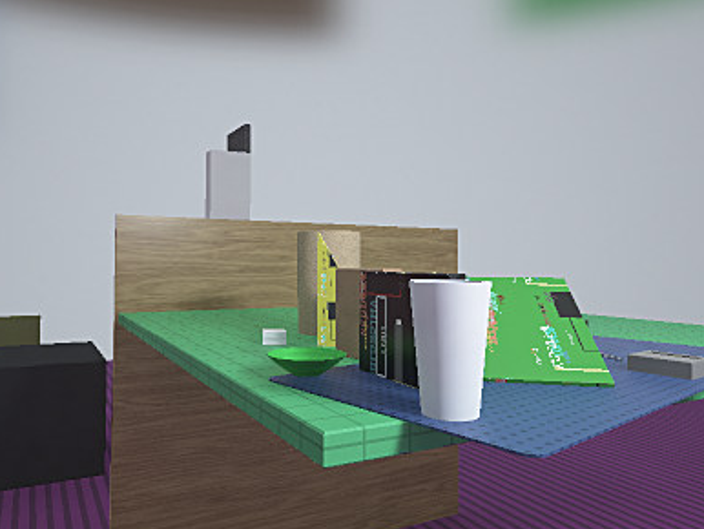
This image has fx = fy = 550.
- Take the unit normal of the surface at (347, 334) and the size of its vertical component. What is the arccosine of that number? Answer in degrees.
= 90
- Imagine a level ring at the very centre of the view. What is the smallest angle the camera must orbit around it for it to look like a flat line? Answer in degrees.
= 0
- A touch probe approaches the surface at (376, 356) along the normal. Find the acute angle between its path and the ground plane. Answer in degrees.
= 0
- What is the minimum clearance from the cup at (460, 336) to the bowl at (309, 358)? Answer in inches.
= 5.2
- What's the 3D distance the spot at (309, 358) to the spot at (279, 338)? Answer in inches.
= 8.1
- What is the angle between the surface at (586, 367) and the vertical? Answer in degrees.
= 65
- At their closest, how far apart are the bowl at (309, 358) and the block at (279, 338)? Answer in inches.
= 7.5
